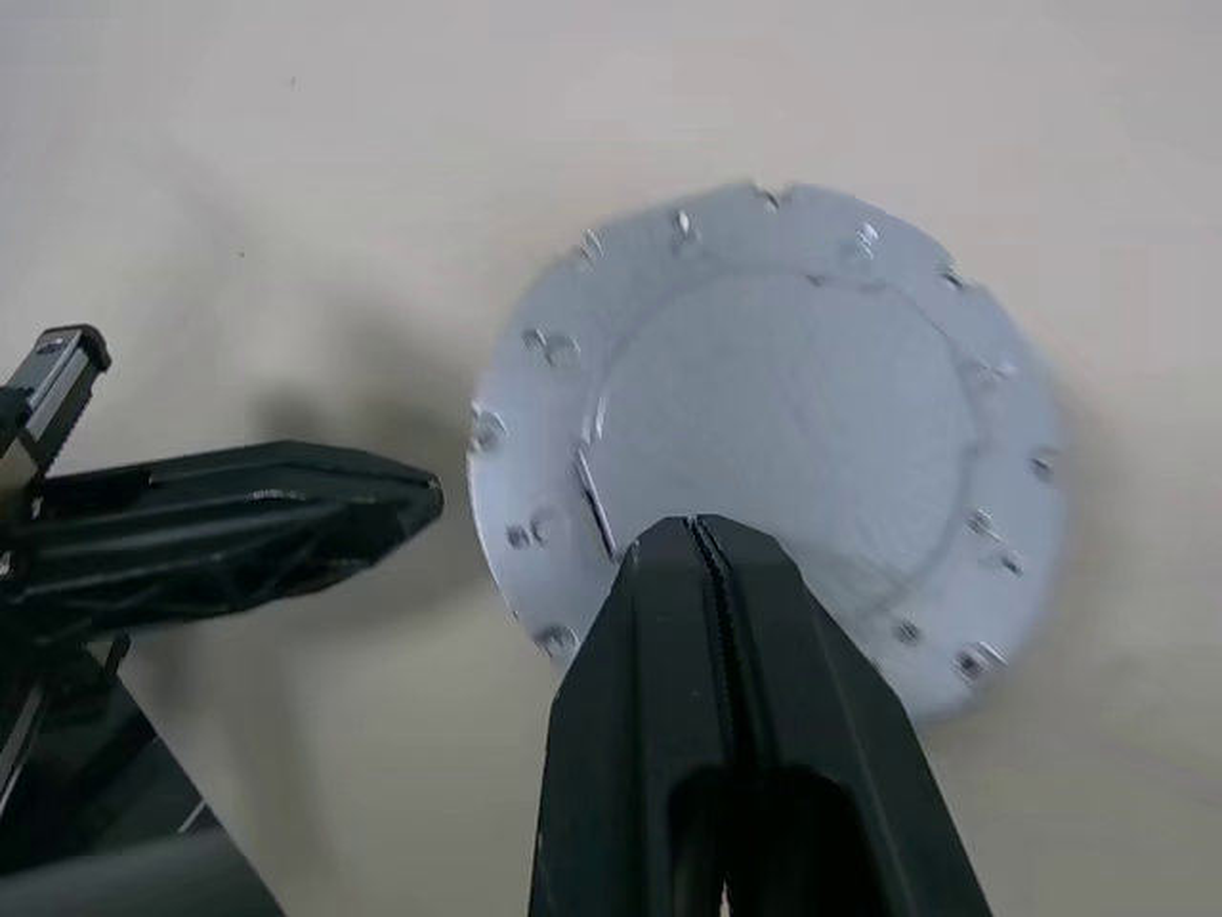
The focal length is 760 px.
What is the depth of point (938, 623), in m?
0.099
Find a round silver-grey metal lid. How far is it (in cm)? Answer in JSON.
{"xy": [778, 363], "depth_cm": 10.9}
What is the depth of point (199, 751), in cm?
17.5
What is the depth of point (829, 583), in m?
0.100
